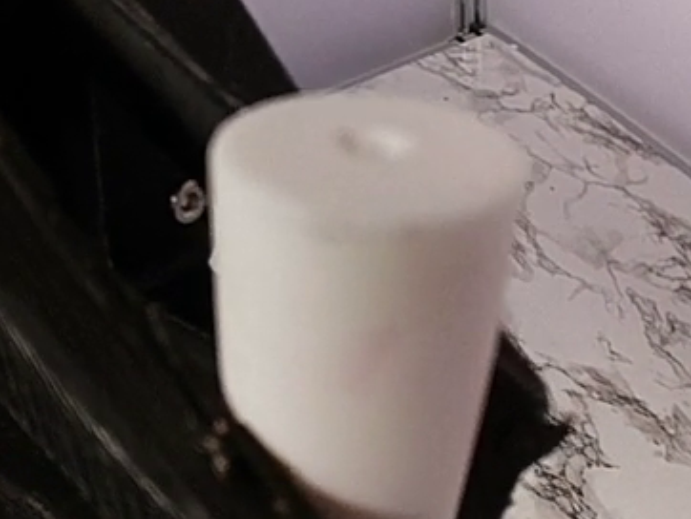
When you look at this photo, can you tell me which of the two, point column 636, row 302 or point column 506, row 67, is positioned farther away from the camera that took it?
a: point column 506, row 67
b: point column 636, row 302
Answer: a
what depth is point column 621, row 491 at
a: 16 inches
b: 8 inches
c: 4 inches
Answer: a
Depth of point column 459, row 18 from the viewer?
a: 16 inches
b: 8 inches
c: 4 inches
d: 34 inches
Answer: d
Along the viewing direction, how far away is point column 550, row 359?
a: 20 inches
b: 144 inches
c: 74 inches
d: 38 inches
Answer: a
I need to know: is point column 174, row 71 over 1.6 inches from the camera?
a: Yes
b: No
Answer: a
